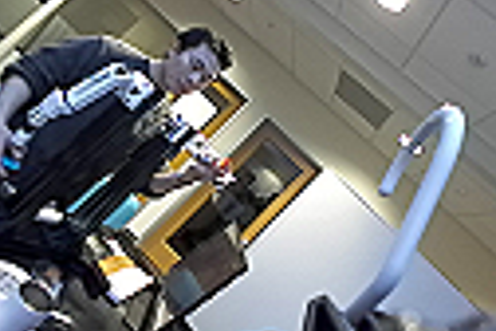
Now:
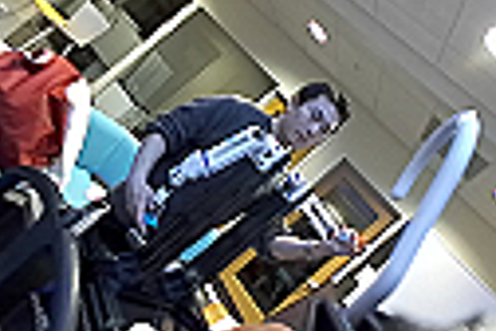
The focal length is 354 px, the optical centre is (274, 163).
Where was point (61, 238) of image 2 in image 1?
out of view
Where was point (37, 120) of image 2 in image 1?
out of view
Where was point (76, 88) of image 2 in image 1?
out of view
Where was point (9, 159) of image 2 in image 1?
out of view
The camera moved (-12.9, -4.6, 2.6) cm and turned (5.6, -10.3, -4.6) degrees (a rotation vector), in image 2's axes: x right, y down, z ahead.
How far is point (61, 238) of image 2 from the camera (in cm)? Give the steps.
Match in image 1: out of view, so can't triangulate
Depth ≈ 59.7 cm
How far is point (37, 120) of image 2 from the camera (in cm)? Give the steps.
Match in image 1: out of view, so can't triangulate
Depth ≈ 147.6 cm
